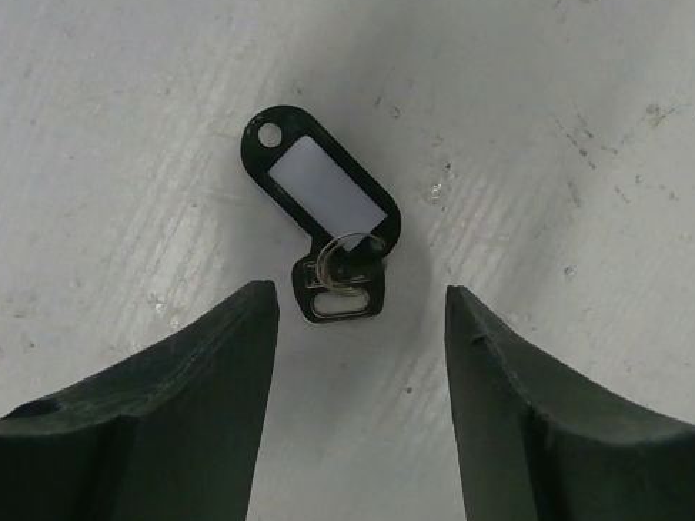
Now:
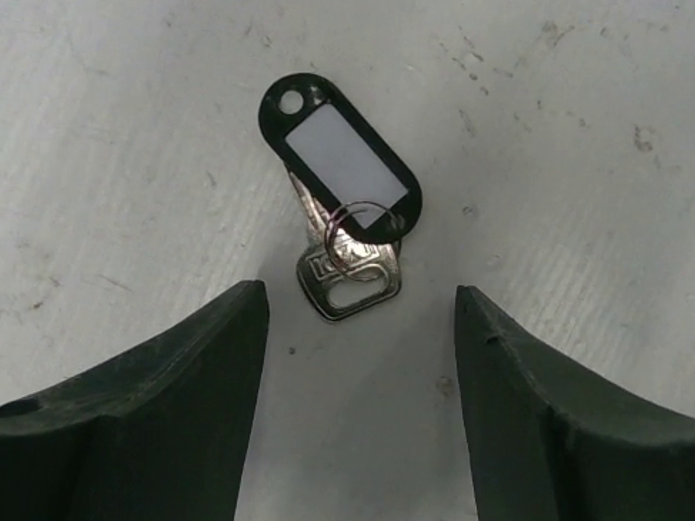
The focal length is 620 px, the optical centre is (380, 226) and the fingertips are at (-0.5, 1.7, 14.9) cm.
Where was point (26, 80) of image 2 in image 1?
[151, 141]
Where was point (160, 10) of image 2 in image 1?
[287, 75]
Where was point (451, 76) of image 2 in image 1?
[563, 151]
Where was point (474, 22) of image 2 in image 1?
[588, 101]
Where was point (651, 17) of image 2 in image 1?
out of view
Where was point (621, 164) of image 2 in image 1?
out of view
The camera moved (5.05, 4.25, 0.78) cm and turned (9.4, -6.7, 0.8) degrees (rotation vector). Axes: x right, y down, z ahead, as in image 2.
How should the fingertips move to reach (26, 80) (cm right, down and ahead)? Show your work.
In image 1: (151, 141)
Lens distortion: small
Corrected for the turn = (151, 141) rotated by (-9.4, 6.7, -0.8) degrees = (232, 247)
Shift in x = 232 − 26 = 206 px
Pixels from centre = 232 − 380 = -148 px
Depth = (focal length × move right − pixels from centre × move ahead) / shift = (620 × 5.05 − (-148) × 0.78) / 206 = (3131 − (-115.44)) / 206 = 3246.44 / 206 = 15.8 cm
Right of the camera = (x − centre x) × depth / focal length = (26 − 380) × 15.8 / 620 = -9.0 cm
Down from the camera = (y − centre y) × depth / focal length = (80 − 226) × 15.8 / 620 = -3.7 cm
From the fingertips = (right, down, depth) − fingertips = (-9.0, -3.7, 15.8) − (-0.5, 1.7, 14.9) = (-8.5, -5.4, 0.9) cm
If I closed now, would that point be between the fingertips? no
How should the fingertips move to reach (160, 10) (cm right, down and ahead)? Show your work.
In image 1: (287, 75)
Lens distortion: small
Corrected for the turn = (287, 75) rotated by (-9.4, 6.7, -0.8) degrees = (360, 181)
Shift in x = 360 − 160 = 200 px
Pixels from centre = 360 − 380 = -20 px
Depth = (focal length × move right − pixels from centre × move ahead) / shift = (620 × 5.05 − (-20) × 0.78) / 200 = (3131 − (-15.6)) / 200 = 3146.6 / 200 = 15.7 cm
Right of the camera = (x − centre x) × depth / focal length = (160 − 380) × 15.7 / 620 = -5.6 cm
Down from the camera = (y − centre y) × depth / focal length = (10 − 226) × 15.7 / 620 = -5.5 cm
From the fingertips = (right, down, depth) − fingertips = (-5.6, -5.5, 15.7) − (-0.5, 1.7, 14.9) = (-5.1, -7.2, 0.8) cm
If I closed now, would that point be between the fingertips? no
